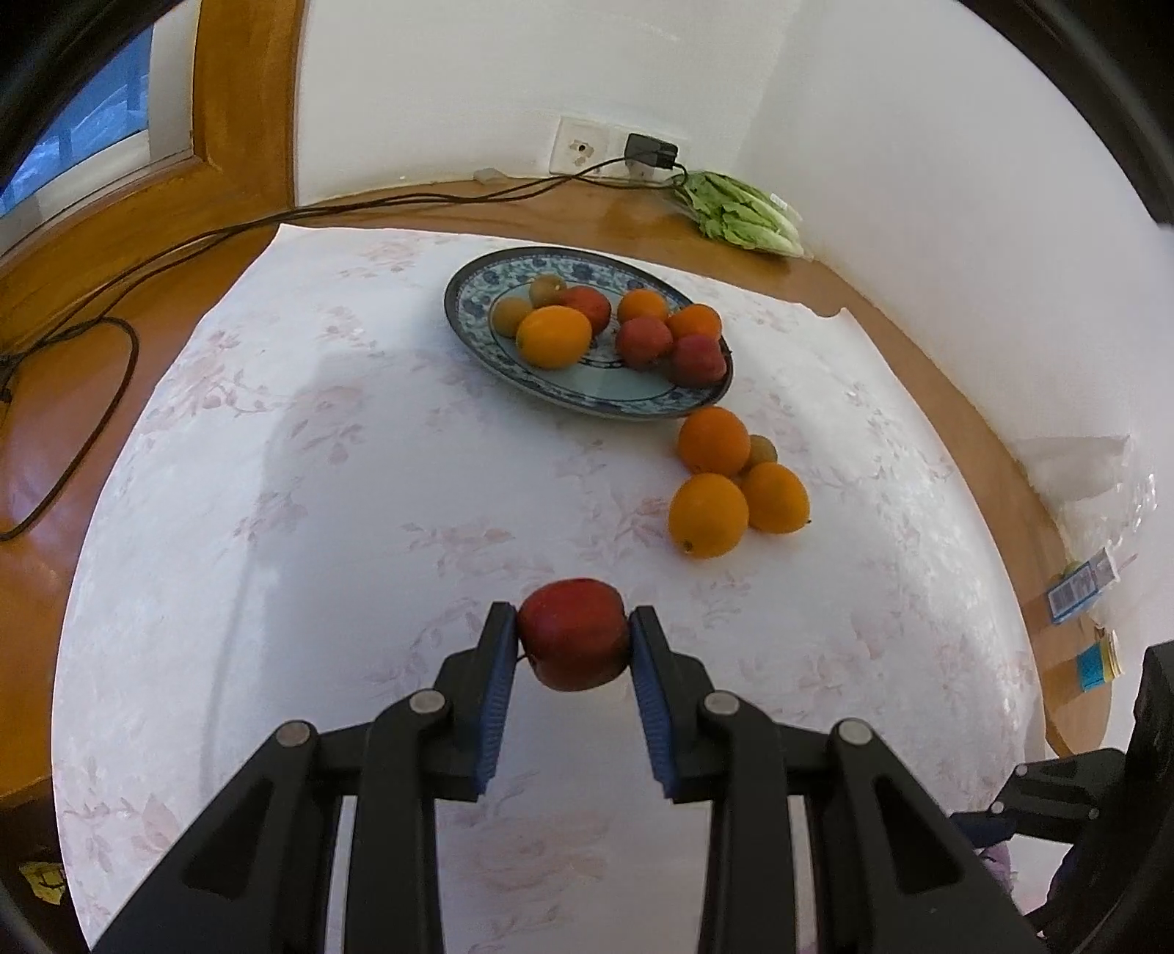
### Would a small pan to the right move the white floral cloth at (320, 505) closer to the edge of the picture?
Yes

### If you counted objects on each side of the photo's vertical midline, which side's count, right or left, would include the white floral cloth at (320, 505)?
Left

